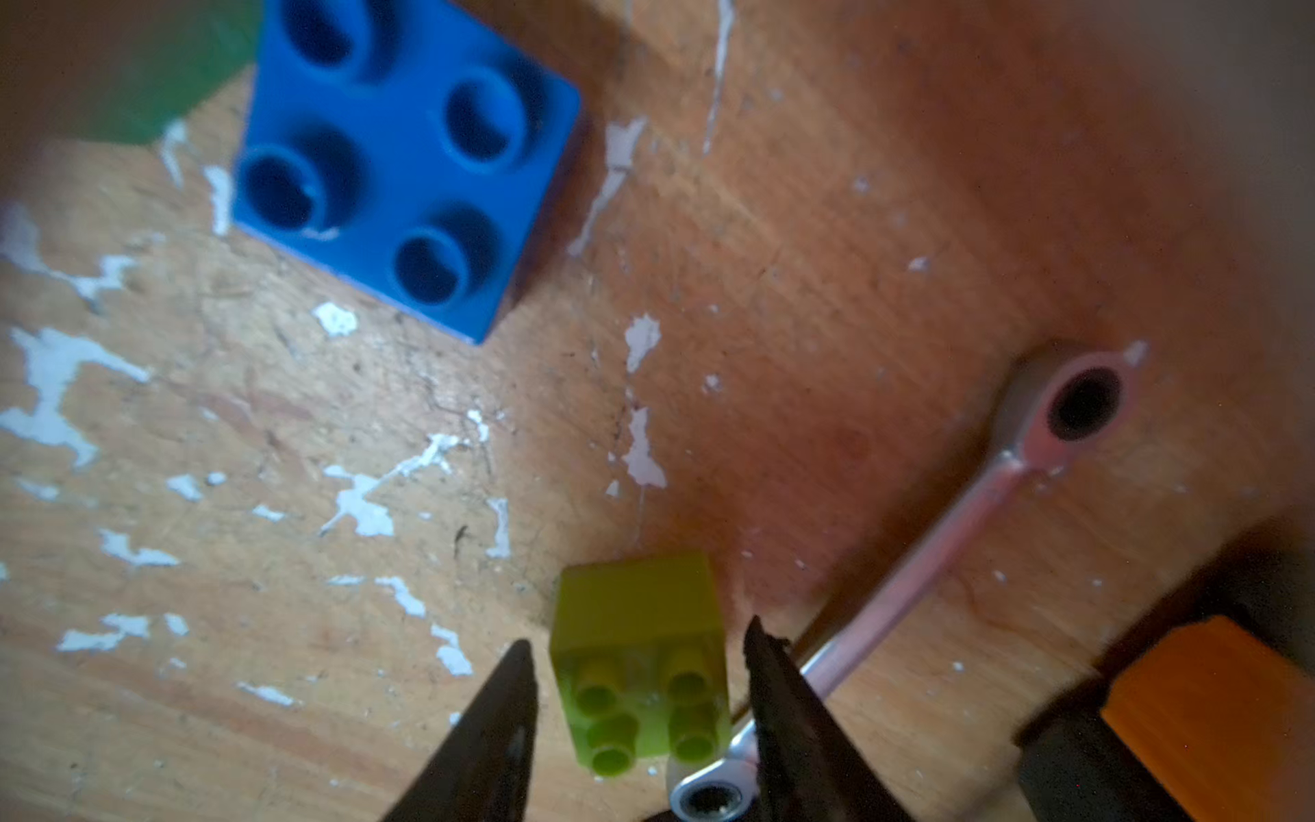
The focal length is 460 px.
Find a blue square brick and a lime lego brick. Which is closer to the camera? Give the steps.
Blue square brick: at (405, 162), depth ≈ 5.2 cm
Lime lego brick: at (635, 604), depth ≈ 8.6 cm
Compare the depths: 5.2 < 8.6
Closer: blue square brick
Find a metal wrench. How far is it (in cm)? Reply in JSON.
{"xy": [926, 563], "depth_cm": 9.4}
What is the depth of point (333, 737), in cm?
11.0
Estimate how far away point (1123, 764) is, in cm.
10.3
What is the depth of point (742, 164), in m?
0.07
